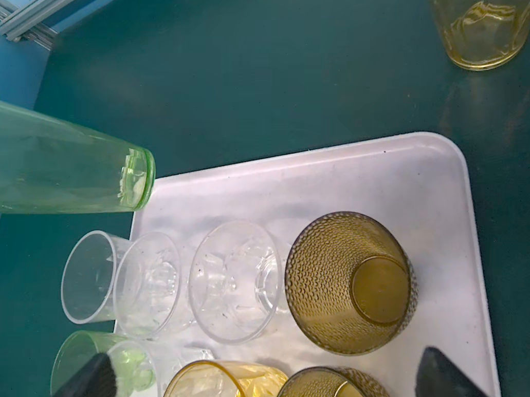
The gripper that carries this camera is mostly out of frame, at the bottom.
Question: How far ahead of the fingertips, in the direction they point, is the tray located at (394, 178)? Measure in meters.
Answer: 0.214

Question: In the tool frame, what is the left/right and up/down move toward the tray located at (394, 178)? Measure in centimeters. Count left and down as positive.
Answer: (-12.2, 4.7)

